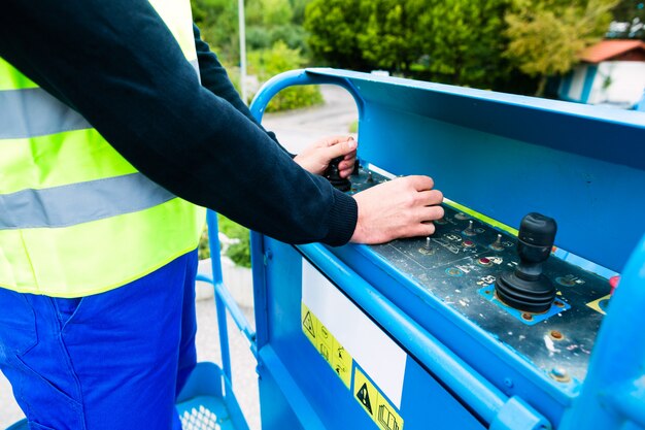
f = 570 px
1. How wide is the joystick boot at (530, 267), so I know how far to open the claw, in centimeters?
approximately 7 centimeters
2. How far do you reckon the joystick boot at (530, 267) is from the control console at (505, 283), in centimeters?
approximately 4 centimeters
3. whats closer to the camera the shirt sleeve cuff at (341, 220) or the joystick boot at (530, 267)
the joystick boot
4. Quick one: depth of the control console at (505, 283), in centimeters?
approximately 76 centimeters
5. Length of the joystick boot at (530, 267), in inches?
approximately 5 inches
